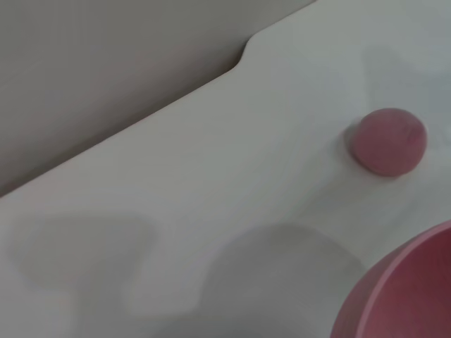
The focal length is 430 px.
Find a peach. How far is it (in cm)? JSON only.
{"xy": [389, 141], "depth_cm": 38.2}
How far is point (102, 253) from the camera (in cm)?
32.3
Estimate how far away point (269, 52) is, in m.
0.46
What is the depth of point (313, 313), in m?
0.32
